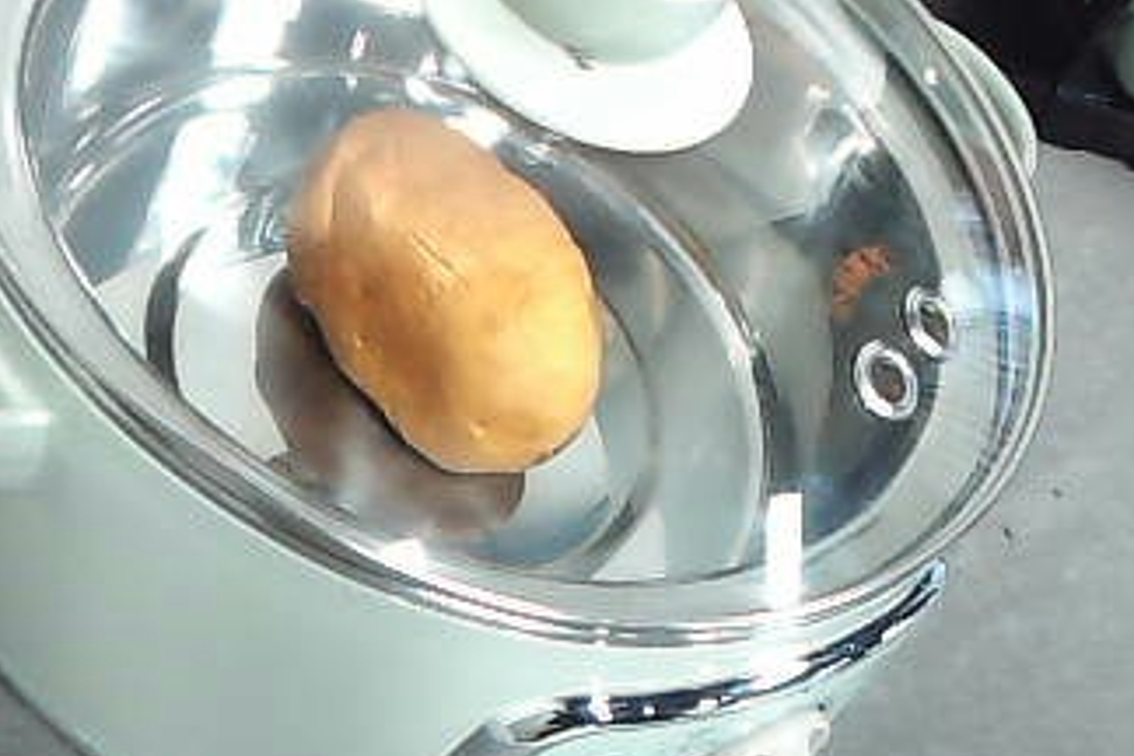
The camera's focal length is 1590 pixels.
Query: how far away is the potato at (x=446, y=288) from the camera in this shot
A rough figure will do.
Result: 14 inches
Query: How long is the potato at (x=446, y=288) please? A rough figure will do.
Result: 3 inches
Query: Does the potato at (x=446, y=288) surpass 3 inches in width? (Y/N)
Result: N
